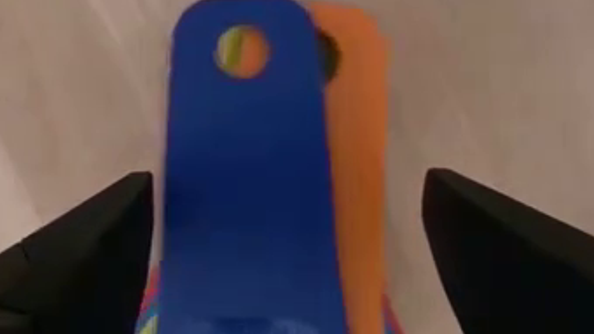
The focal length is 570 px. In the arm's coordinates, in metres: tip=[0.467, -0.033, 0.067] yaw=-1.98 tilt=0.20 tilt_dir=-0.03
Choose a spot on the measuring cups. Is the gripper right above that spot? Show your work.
Measuring cups: at (264, 221)
Going straight down, the gripper lands at: (294, 203)
Error right in the picture: about -0.005 m
Error up in the picture: about -0.001 m
Picture right, in the arm's axes = (cos(yaw), sin(yaw)) = (cos(-1.98), sin(-1.98)) = (-0.398, -0.917)
Picture up, in the arm's axes = (-sin(yaw), cos(yaw)) = (0.917, -0.398)
Move = error right * picture right + error up * picture up = -0.005 * (-0.398, -0.917) + (-0.001) * (0.917, -0.398) = (0.001, 0.005) m
Target = tip + move = (0.467, -0.033) + (0.001, 0.005) = (0.468, -0.028) m
Length of the move = sqrt(0.001^2 + 0.005^2) = 0.005 m
Lined up (within 0.02 m)? 0.005 < 0.02, so yes
